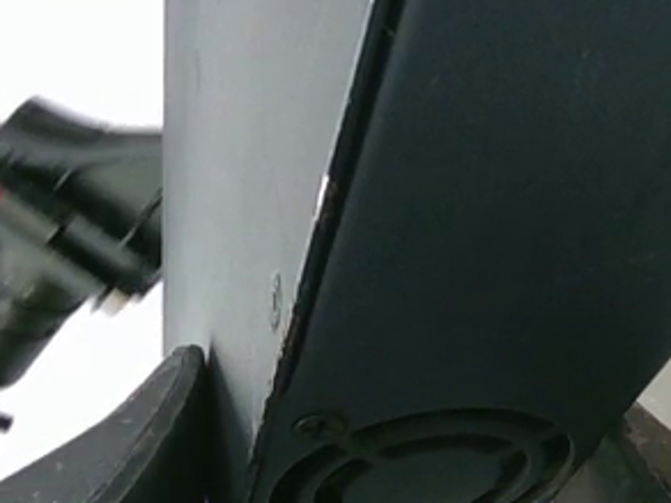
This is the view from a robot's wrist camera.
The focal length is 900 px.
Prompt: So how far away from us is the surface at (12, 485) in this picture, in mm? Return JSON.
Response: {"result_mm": 92}

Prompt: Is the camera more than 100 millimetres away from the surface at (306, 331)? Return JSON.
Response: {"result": false}

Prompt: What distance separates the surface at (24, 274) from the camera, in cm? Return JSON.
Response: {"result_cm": 44.5}

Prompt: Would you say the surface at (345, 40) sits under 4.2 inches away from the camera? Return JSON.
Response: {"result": true}

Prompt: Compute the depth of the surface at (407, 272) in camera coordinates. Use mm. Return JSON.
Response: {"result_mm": 78}

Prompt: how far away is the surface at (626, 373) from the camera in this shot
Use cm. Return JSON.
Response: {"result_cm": 9.5}

